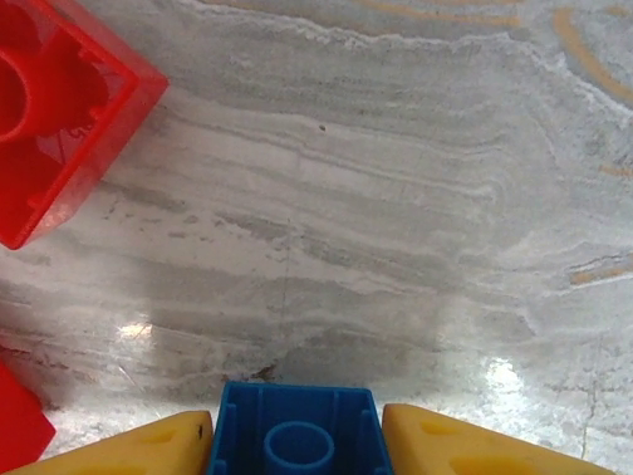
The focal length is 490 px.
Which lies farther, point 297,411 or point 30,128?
point 297,411

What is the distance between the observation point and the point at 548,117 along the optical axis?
92 millimetres

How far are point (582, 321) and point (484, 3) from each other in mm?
66

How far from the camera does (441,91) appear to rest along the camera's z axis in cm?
8.9

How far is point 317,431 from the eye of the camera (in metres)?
0.087

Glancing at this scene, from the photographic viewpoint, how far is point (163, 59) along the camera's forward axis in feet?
0.279

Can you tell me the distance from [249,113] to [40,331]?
0.062 meters

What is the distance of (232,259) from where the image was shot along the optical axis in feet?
0.315

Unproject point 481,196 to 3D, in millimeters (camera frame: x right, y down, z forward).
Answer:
(31, -8, 95)

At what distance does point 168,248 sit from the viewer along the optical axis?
95 millimetres

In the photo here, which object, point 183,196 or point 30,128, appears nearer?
point 30,128

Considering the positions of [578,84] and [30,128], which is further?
[578,84]

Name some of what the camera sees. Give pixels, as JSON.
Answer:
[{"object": "small blue lego", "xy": [303, 460]}]

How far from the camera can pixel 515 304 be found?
0.102m

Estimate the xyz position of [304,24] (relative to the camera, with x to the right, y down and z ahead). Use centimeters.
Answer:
(-0.2, -3.7, 8.5)

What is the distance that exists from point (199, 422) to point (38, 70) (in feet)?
0.198

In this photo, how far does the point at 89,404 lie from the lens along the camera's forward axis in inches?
4.07

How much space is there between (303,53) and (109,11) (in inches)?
1.33
